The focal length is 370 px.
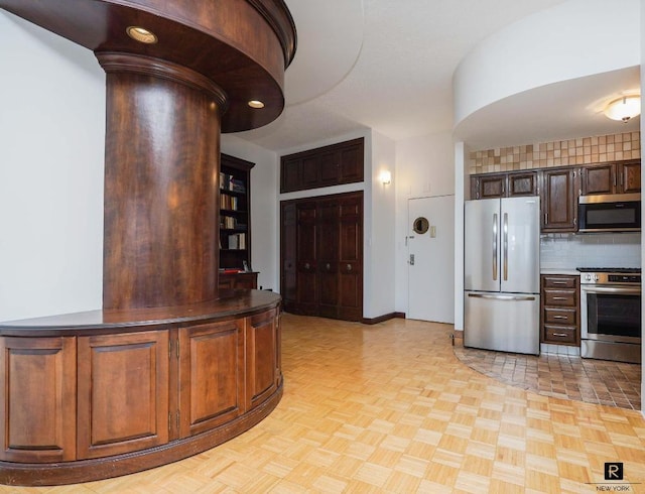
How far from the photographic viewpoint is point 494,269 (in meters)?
4.40

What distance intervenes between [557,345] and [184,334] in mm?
4186

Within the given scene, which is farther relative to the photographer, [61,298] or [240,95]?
[240,95]

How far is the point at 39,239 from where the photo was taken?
2088 millimetres

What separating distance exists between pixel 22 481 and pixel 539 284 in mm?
4706

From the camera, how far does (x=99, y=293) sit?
2.33 meters

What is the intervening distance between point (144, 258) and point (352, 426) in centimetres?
175

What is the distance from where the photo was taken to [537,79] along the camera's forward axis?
3094mm

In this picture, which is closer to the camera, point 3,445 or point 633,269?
point 3,445

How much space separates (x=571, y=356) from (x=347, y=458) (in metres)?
3.44

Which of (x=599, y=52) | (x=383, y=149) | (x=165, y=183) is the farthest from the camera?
(x=383, y=149)

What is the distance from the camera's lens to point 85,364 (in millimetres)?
1870

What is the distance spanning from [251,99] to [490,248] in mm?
3189

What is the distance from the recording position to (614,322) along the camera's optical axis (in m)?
4.02

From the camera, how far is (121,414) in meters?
1.94

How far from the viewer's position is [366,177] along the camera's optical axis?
5902 mm

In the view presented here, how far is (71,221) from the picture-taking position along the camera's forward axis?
2.20m

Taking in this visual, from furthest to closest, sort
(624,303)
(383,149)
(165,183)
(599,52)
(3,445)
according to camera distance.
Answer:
(383,149) → (624,303) → (599,52) → (165,183) → (3,445)

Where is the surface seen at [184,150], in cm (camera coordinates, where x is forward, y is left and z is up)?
(251, 93, 65)

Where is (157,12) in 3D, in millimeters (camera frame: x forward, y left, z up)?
(1829, 814, 1157)

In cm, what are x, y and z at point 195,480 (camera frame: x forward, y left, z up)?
(189, 65, -119)

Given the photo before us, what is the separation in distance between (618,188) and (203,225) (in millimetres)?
4605

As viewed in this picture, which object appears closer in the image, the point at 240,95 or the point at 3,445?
the point at 3,445
